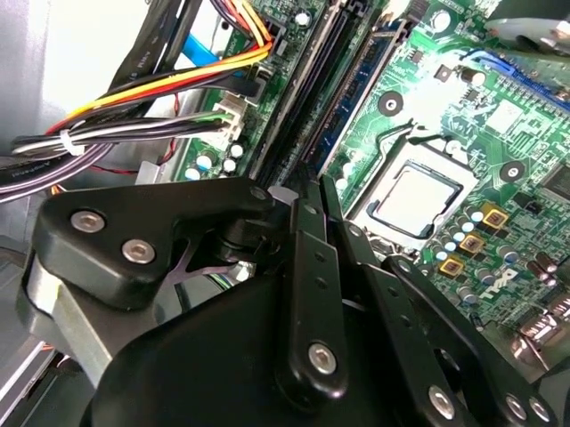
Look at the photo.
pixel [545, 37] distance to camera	0.105 metres
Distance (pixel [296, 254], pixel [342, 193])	0.104 metres
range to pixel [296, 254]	0.092 metres
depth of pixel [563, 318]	0.216 metres
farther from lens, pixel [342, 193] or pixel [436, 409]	pixel [342, 193]
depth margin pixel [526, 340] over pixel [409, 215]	0.038 metres
